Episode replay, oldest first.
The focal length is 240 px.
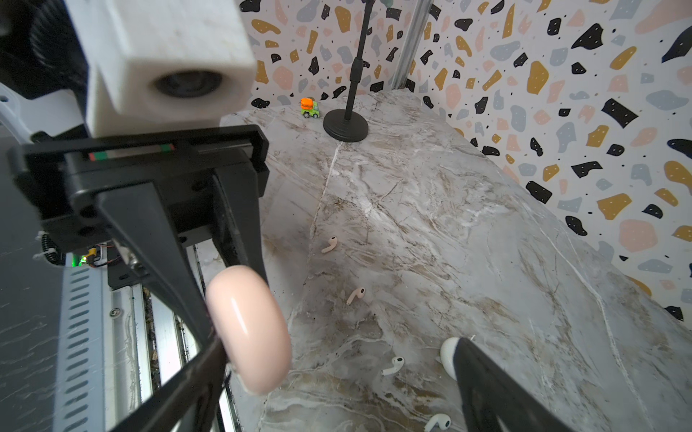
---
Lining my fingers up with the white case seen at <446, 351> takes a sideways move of 14.3 cm right.
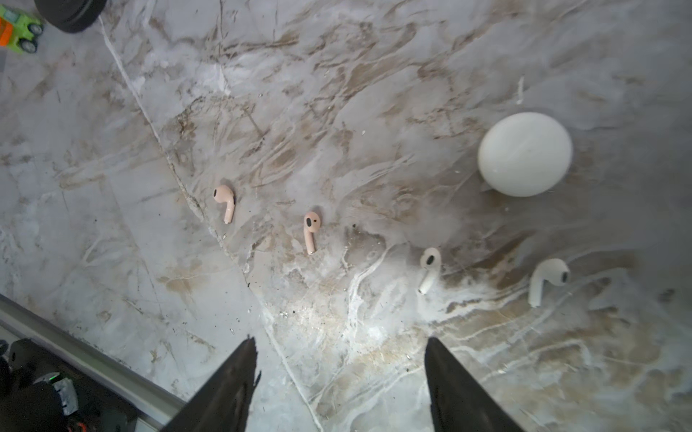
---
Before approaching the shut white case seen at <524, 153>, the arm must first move 11.6 cm right and 5.2 cm up.
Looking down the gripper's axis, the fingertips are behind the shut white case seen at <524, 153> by 8.7 cm.
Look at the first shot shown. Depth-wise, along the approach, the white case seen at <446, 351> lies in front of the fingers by 14.7 cm.
